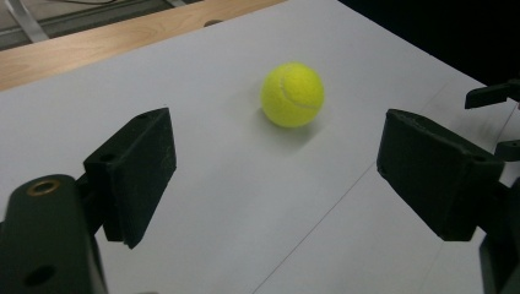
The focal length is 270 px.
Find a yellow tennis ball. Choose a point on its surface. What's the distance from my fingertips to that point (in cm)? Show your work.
Where the fingertips would meet: at (271, 135), depth ≈ 10.8 cm
Yellow tennis ball: at (293, 92), depth ≈ 25.1 cm
Ahead = object depth - fingertip depth = 25.1 - 10.8 = 14.3 cm
Right of the fingertips ≈ 2.7 cm
Down from the fingertips ≈ -4.7 cm
Straight-line distance = √(ahead² + right² + down²) = √(14.3² + 2.7² + (-4.7)²) = 15.3 cm
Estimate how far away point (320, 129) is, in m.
0.306
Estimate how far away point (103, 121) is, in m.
0.262
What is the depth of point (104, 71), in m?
0.304
